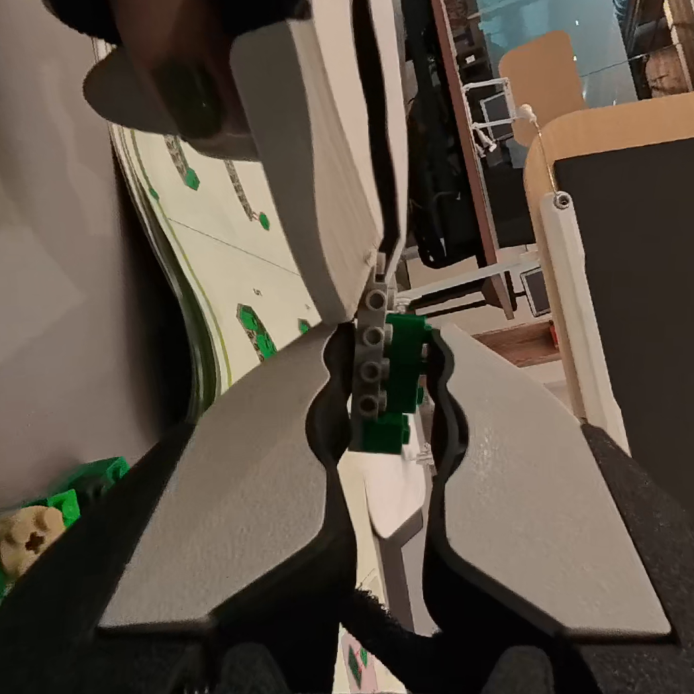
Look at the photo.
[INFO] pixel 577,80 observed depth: 68.1 inches.
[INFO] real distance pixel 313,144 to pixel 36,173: 4.4 inches.
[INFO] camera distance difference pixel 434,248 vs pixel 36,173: 91.2 inches.
